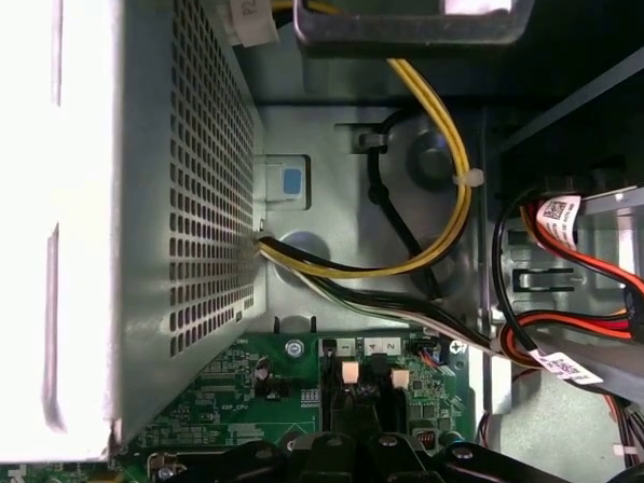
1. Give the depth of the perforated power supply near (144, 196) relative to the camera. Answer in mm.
60 mm
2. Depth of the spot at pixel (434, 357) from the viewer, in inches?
7.3 in
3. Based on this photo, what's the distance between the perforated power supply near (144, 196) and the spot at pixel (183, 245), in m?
0.019 m
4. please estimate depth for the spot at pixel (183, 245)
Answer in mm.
77 mm
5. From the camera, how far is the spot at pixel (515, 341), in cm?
16.9 cm
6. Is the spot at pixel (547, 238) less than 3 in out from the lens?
Nope
